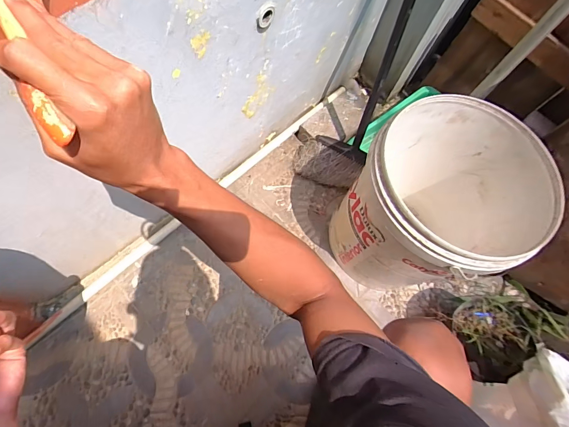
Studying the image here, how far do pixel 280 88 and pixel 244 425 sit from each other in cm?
71.2

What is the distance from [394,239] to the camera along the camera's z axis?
1.941ft

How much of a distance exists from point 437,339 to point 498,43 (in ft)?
2.59

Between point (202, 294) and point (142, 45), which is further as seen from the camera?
point (202, 294)

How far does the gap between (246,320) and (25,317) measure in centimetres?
43.9

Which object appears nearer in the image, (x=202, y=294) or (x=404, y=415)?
(x=404, y=415)

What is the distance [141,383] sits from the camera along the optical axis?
694 millimetres

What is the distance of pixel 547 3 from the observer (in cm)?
76.2

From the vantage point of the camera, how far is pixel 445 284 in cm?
89.0

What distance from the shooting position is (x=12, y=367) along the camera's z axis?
1.197ft

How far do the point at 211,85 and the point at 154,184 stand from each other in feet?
1.17

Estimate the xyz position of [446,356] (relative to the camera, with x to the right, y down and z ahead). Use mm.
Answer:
(173, 153, 382)

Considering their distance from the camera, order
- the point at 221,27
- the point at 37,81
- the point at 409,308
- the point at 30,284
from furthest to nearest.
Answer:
the point at 409,308
the point at 30,284
the point at 221,27
the point at 37,81

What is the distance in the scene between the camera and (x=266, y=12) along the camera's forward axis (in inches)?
20.69

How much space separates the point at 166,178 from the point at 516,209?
0.63 m

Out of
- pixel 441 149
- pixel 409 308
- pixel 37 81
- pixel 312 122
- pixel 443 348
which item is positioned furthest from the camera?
pixel 312 122

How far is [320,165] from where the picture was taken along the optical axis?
895 mm

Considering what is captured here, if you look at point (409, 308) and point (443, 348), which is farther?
point (409, 308)

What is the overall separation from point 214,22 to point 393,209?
37.6 centimetres

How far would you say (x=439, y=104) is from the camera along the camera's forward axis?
657 mm

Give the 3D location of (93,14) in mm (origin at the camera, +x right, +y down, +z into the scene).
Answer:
(-194, -202, 337)

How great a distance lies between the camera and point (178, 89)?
51.5 centimetres

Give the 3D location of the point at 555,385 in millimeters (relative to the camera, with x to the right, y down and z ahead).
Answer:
(422, 269, 568)
